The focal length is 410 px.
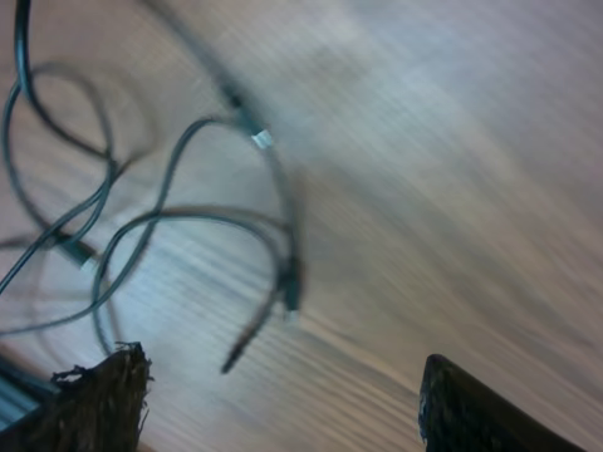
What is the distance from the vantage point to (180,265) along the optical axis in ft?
0.971

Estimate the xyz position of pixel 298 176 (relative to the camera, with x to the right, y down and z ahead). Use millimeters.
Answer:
(-2, -33, 274)

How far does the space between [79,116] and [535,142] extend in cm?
29.9

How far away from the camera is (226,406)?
329 millimetres

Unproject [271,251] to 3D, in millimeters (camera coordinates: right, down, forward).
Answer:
(-21, 18, 290)

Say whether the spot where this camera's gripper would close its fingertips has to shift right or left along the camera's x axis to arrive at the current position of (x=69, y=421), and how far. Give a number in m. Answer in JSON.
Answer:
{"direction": "left", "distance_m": 0.032}

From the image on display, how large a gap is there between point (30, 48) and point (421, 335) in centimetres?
33.4

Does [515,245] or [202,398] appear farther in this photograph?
[202,398]

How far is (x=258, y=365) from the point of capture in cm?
31.7

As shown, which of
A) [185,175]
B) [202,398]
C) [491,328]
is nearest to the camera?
[185,175]

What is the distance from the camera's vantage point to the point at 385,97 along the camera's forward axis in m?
0.257

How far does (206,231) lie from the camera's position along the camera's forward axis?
288 mm

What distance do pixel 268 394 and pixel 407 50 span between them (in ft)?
0.882

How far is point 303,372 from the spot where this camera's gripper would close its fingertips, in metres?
0.236

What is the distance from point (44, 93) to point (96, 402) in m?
0.269

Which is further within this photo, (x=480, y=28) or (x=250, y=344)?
(x=250, y=344)

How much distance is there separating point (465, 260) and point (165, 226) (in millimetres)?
212

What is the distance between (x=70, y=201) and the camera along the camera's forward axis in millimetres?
286

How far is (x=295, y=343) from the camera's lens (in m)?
0.310

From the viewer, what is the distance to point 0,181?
28.4cm

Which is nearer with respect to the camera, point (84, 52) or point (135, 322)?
point (84, 52)

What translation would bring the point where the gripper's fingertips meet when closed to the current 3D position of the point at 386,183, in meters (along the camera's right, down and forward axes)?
(0.059, -0.062, 0.178)

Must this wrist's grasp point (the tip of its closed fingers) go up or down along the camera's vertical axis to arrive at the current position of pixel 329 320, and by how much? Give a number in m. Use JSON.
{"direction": "down", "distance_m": 0.036}

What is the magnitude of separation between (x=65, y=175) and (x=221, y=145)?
0.378 feet

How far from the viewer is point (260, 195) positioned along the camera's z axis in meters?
0.279

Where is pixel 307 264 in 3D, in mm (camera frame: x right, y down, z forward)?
(4, 27, 292)

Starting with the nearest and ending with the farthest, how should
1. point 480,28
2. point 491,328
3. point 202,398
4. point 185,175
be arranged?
point 480,28, point 185,175, point 491,328, point 202,398
